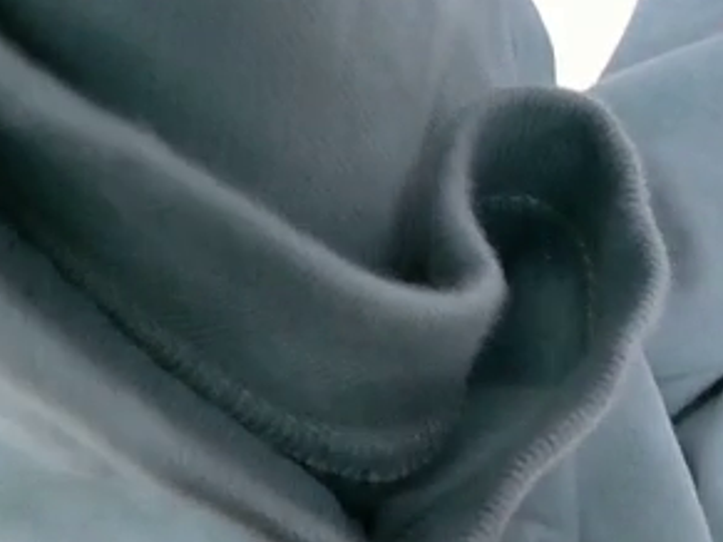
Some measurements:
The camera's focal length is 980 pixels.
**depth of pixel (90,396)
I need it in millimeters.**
Estimated at 77 millimeters.

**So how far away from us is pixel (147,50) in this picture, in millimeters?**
The depth is 78 millimeters.

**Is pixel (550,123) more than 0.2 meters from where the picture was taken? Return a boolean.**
False

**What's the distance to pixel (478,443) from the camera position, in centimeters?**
9.2 centimeters.

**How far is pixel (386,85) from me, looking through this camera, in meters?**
It's about 0.094 meters away.

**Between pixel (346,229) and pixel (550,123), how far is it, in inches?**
Looks like 0.9 inches.

